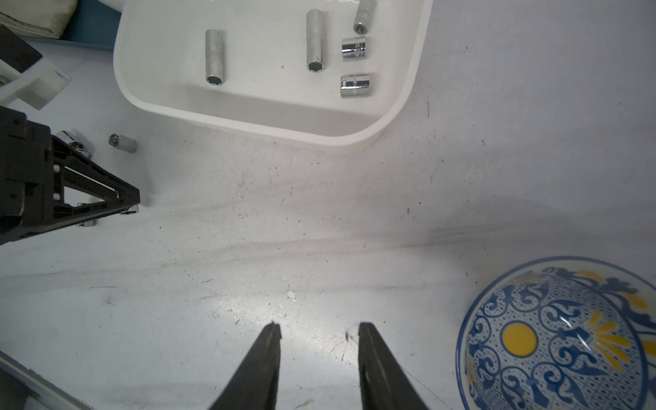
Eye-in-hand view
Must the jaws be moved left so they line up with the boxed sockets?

yep

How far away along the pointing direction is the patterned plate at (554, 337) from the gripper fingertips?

4.8 cm

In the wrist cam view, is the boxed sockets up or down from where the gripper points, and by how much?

up 11.0 cm

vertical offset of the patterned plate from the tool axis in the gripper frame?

down 6.6 cm

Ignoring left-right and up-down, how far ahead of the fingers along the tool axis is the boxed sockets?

21.3 cm

